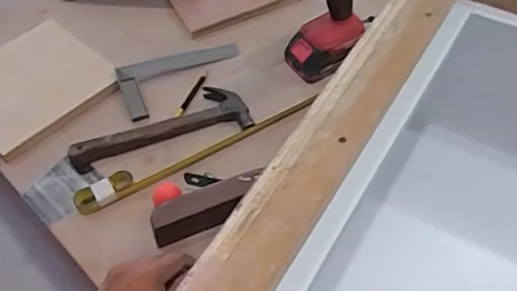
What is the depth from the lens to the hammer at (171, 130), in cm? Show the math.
Edge pixels: (67, 152), (244, 102)
Real span across the view ≈ 27.0 cm
Apparent span = √((244 − 67)² + (152 − 102)²) = 184 px
Focal length ≈ 540 px
Distance from the camera = focal length × real span ÷ apparent span = 540 × 27.0 ÷ 184 = 79.2 cm
